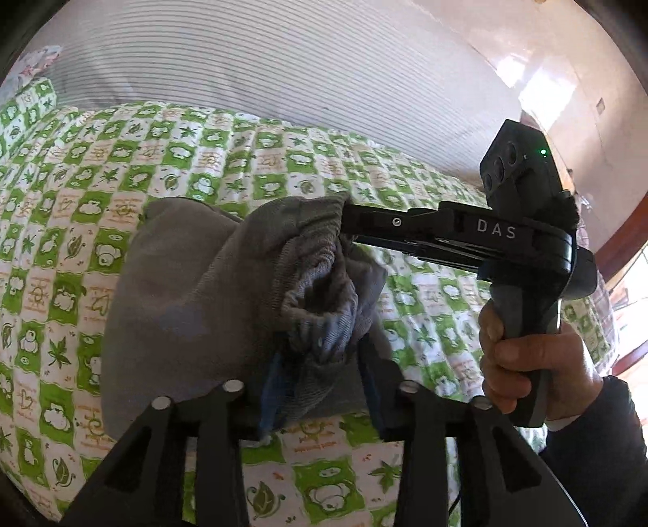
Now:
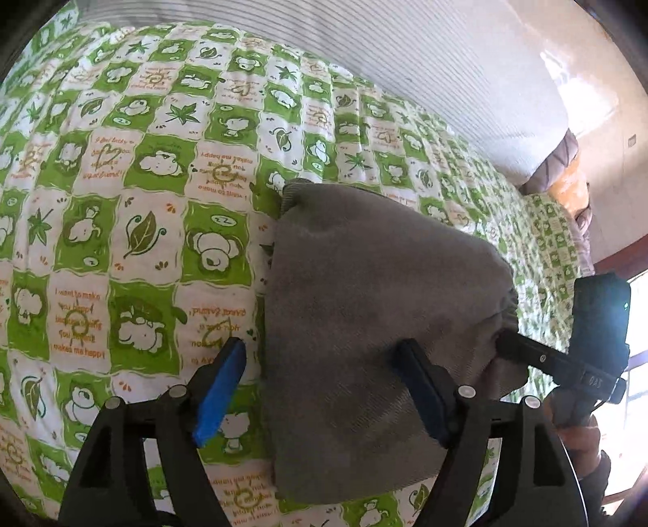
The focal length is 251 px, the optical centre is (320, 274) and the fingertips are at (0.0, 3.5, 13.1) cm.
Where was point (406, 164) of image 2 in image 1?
[285, 179]
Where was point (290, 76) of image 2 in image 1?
[190, 134]
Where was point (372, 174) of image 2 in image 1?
[245, 194]
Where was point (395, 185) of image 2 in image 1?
[267, 198]
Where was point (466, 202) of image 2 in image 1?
[365, 200]
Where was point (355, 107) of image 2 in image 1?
[247, 144]
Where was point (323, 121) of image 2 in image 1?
[211, 162]
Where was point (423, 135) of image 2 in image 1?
[320, 151]
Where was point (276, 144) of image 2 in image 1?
[163, 186]
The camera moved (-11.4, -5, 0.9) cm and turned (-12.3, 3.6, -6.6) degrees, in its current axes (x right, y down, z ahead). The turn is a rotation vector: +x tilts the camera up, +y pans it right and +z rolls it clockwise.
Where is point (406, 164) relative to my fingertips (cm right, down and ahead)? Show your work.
In image 1: (285, 179)
Lens distortion: too large to triangulate
Estimated depth ≈ 20.5 cm
Right of the camera ≈ 7.9 cm
Down from the camera ≈ -10.1 cm
Offset = (right, down, depth) - fingertips = (7.9, -10.1, 20.5) - (0.0, 3.5, 13.1) = (7.9, -13.6, 7.4) cm
Between the fingers? no
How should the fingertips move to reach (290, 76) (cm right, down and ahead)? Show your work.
In image 1: (190, 134)
Lens distortion: too large to triangulate
Estimated depth ≈ 16.9 cm
Right of the camera ≈ -2.7 cm
Down from the camera ≈ -17.5 cm
Offset = (right, down, depth) - fingertips = (-2.7, -17.5, 16.9) - (0.0, 3.5, 13.1) = (-2.7, -21.0, 3.8) cm
Between the fingers? no
